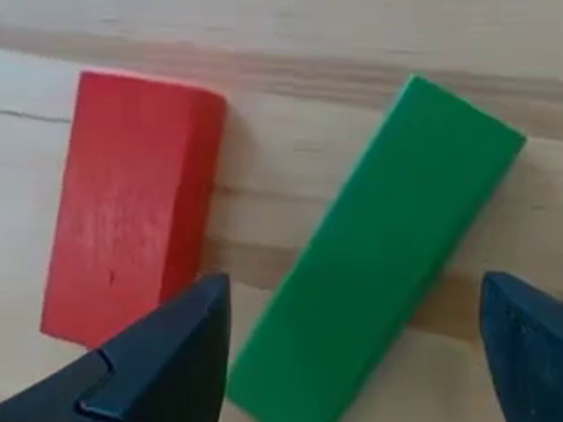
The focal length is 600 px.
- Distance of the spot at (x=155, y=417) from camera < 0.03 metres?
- No.
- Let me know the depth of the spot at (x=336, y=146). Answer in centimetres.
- 13.2 centimetres.
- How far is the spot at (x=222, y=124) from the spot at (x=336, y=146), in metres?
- 0.028 metres.
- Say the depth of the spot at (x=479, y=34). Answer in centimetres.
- 12.2 centimetres.
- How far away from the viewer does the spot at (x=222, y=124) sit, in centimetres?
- 13.9 centimetres.
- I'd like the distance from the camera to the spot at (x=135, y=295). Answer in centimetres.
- 13.3 centimetres.
